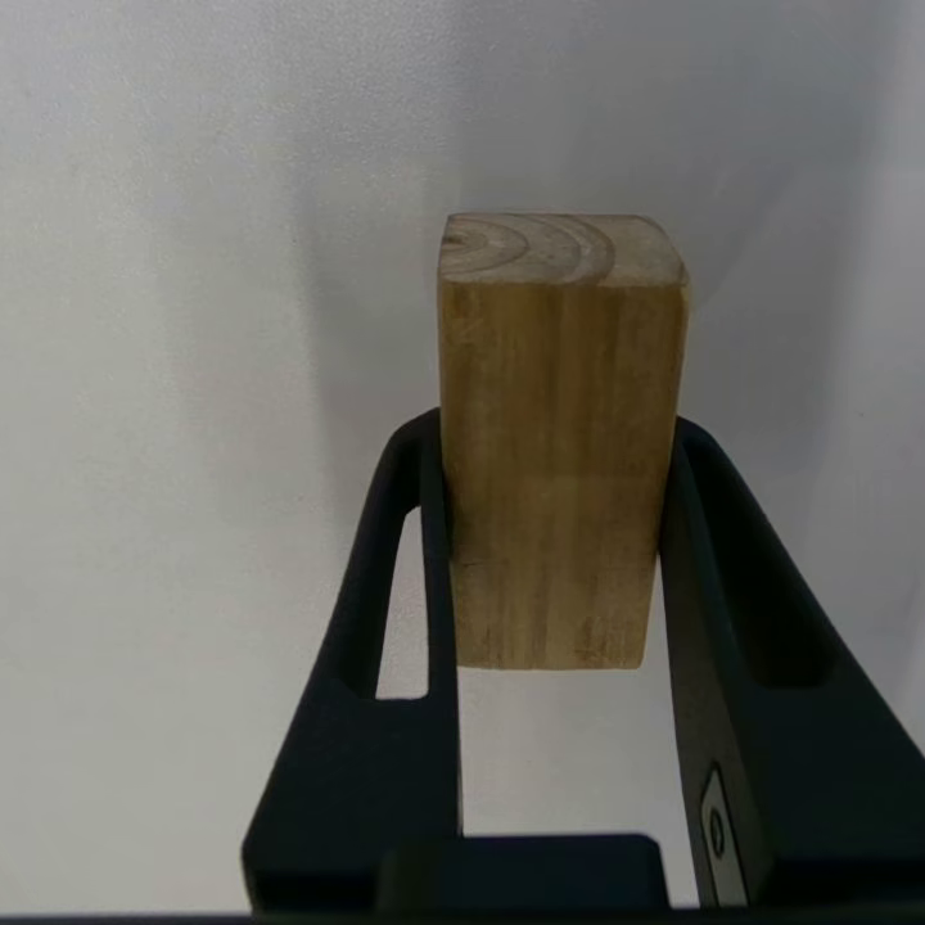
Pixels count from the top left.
Tell me the actual length of the arched block. Give it in centimetres. 6.4
In the real world, how wide is the arched block? Give it in centimetres. 2.8
